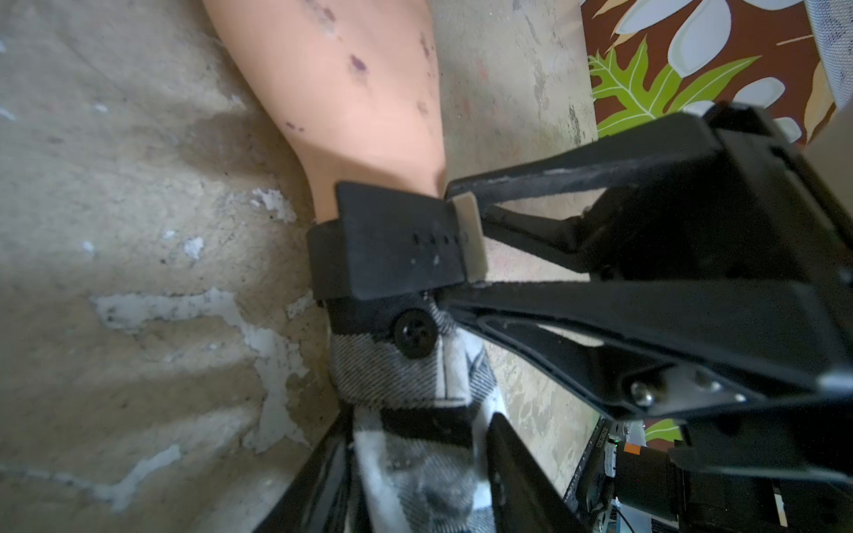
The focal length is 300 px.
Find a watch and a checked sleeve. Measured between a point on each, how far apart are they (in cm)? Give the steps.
Watch: at (392, 250), depth ≈ 8.0 cm
Checked sleeve: at (405, 378), depth ≈ 8.2 cm
Difference across the image ≈ 3.3 cm
Depth difference = 8.2 - 8.0 = 0.2 cm
Total distance = √(difference across the image² + depth difference²) = √(3.3² + 0.2²) = 3.3 cm
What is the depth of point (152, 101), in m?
0.085
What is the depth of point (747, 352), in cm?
6.0
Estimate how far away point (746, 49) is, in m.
0.473
